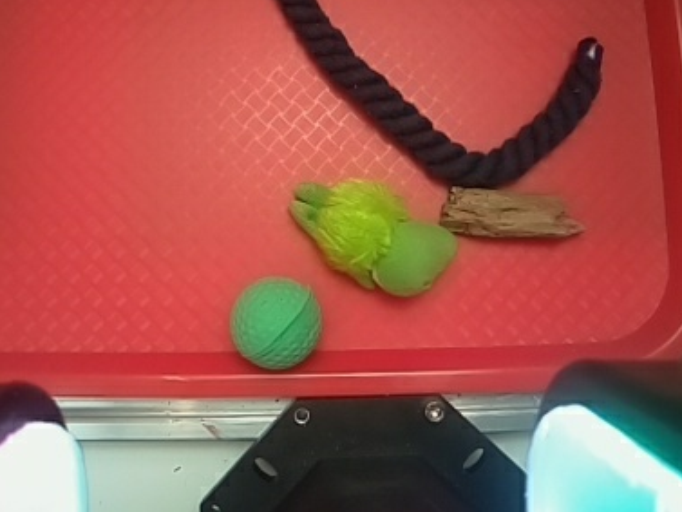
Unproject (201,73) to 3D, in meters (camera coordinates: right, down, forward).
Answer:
(-0.071, -0.094, 0.298)

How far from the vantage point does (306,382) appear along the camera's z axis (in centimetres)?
27.9

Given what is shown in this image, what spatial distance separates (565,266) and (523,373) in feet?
0.199

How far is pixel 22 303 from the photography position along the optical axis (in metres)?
0.288

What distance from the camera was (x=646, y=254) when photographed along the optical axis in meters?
0.312

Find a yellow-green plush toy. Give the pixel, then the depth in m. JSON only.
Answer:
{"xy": [371, 234], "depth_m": 0.270}

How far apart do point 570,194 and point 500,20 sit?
0.320 ft

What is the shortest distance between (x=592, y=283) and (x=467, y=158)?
90 mm

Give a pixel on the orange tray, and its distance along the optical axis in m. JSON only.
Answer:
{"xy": [62, 125], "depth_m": 0.292}

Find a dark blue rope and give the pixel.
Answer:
(382,104)

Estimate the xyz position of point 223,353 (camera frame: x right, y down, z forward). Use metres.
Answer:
(-0.057, 0.048, 0.293)

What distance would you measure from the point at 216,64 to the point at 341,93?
0.218 ft

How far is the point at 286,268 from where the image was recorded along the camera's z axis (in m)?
0.297

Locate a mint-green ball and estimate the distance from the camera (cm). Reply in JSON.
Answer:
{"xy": [277, 321], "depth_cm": 26.5}

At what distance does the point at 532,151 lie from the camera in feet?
0.982

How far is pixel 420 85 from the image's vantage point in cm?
30.5

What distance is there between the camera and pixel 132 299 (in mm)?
292

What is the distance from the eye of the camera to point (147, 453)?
0.295 metres
